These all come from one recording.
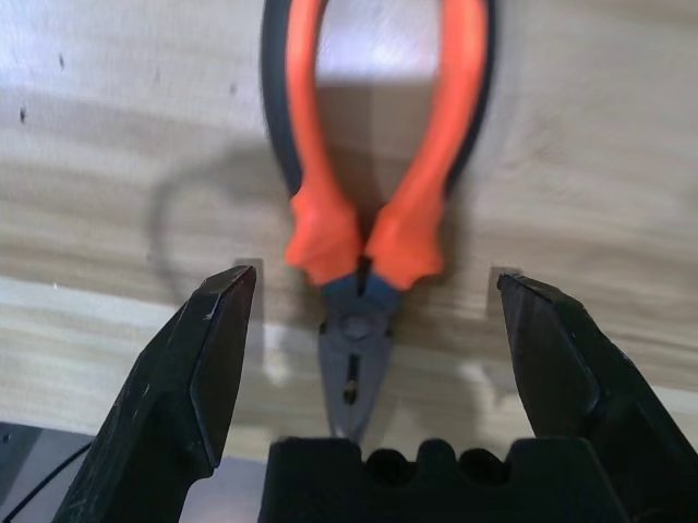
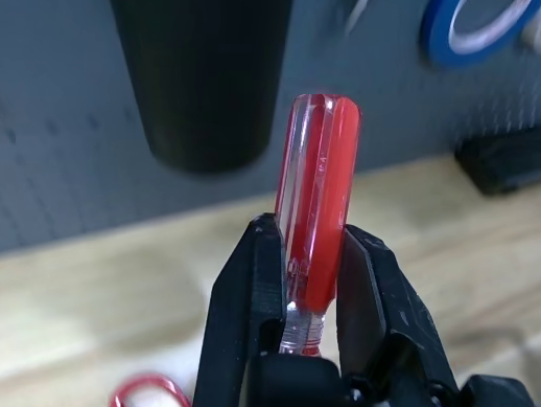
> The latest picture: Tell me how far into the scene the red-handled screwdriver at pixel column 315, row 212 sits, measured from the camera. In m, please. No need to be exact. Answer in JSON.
{"answer_m": 0.12}
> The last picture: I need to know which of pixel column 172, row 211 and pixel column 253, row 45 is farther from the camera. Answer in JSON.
{"answer": "pixel column 172, row 211"}
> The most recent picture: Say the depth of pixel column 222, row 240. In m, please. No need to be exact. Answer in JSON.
{"answer_m": 0.41}
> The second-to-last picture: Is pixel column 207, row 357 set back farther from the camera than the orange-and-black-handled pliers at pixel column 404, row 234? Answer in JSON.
{"answer": false}
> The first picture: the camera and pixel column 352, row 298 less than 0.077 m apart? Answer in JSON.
{"answer": false}
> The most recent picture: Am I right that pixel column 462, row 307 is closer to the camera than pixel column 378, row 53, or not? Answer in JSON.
{"answer": false}
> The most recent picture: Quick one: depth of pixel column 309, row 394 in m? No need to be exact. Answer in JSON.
{"answer_m": 0.06}
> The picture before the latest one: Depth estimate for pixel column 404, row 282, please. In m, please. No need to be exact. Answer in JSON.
{"answer_m": 0.12}
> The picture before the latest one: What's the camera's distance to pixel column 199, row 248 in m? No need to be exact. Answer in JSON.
{"answer_m": 0.14}
